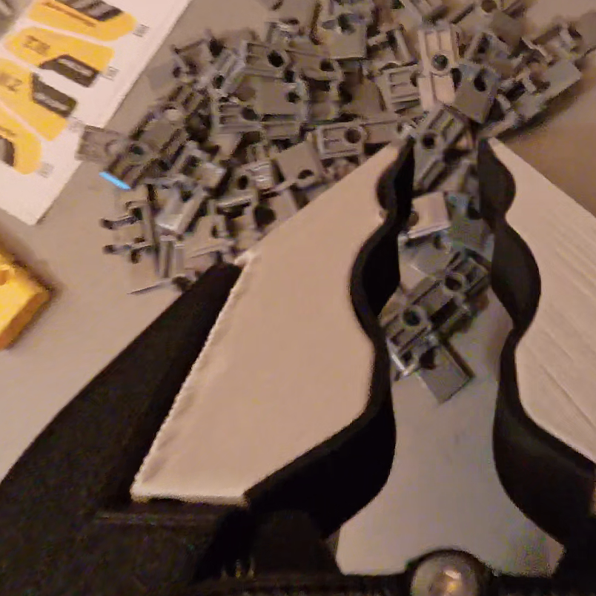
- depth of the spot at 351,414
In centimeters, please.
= 7.5
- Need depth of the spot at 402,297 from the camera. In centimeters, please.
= 16.9
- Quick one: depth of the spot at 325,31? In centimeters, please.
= 19.4
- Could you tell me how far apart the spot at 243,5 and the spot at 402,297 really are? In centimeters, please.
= 12.0
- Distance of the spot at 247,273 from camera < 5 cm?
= No
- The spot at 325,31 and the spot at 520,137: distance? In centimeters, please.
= 7.5
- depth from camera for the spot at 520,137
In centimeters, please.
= 17.1
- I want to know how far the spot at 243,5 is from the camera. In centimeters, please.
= 20.8
